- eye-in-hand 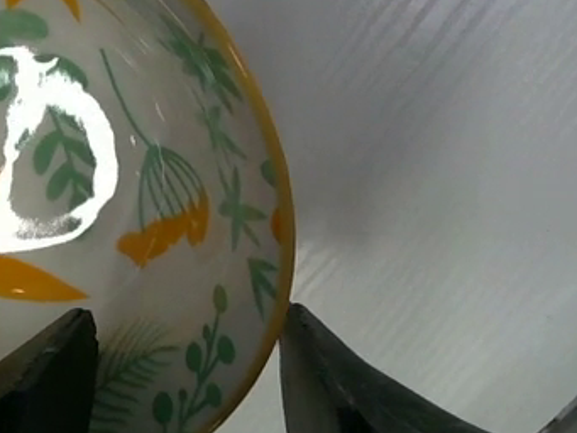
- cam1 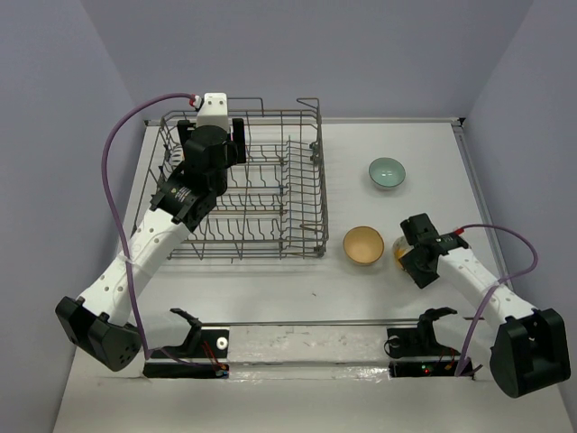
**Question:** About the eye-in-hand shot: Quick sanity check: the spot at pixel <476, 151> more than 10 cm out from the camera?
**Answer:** Yes.

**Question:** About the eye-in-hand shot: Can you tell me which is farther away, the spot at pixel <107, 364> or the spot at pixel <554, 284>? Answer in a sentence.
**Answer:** The spot at pixel <554, 284> is the more distant one.

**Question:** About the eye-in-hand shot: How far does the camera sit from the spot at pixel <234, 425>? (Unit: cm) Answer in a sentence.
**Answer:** The depth is 19.0 cm.

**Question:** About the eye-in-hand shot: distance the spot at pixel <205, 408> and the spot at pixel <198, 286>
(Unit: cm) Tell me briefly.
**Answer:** ~2.5 cm

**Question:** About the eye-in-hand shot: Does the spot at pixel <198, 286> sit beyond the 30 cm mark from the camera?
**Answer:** No.

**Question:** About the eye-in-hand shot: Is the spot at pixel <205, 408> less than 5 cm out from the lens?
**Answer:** No.

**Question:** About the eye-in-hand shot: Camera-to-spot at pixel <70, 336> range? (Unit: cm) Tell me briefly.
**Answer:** Somewhere near 11.9 cm.

